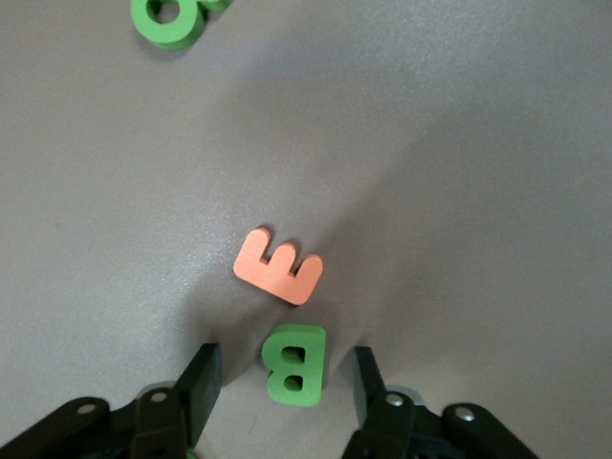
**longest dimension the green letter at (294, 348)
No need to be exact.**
3 cm

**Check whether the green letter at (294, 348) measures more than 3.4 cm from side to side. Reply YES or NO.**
NO

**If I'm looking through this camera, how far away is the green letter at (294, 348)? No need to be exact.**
15 cm

